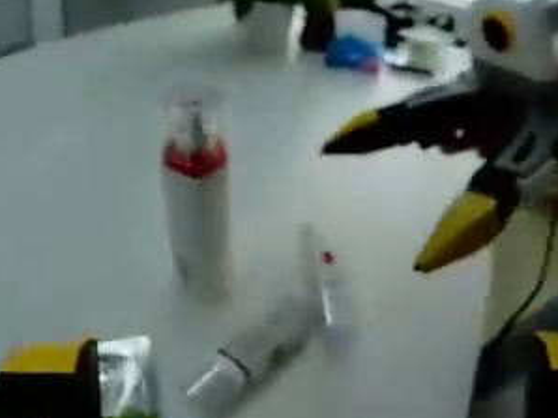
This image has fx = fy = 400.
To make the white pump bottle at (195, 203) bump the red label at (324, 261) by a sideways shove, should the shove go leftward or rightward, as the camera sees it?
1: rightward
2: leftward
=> 1
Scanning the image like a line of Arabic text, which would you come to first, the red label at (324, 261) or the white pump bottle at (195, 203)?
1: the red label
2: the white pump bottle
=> 1
